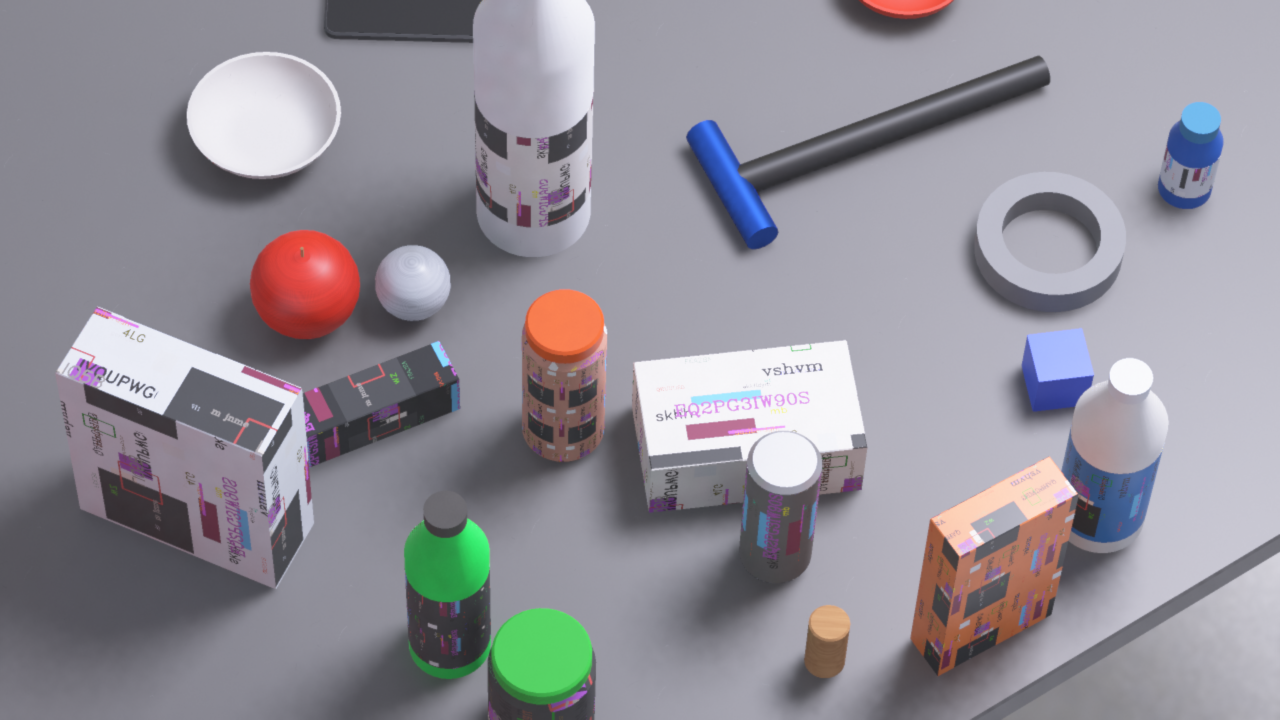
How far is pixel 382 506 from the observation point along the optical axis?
2.930 meters

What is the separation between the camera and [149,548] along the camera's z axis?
9.534 ft

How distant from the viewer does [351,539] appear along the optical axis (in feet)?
9.561

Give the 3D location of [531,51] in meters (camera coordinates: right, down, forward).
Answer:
(-0.077, -0.220, 2.849)

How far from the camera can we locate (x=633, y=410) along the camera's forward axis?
9.749ft

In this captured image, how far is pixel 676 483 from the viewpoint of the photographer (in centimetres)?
290.2

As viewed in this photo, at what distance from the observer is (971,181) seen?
3.101 metres

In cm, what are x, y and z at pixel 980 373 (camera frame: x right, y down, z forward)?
(25.7, 1.0, 300.5)

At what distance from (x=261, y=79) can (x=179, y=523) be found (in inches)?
16.61

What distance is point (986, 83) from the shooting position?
3121 mm

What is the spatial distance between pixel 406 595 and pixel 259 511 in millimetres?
119

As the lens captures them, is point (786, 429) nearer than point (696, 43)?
Yes

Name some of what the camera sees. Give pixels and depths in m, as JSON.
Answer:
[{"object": "box", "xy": [735, 409], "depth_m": 2.910}, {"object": "bottle", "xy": [1114, 457], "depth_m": 2.812}]

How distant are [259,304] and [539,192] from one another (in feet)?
0.737

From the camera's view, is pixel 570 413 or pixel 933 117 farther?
pixel 933 117

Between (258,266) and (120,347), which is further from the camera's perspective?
(258,266)

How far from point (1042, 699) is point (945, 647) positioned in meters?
0.965

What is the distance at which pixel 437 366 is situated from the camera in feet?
9.665
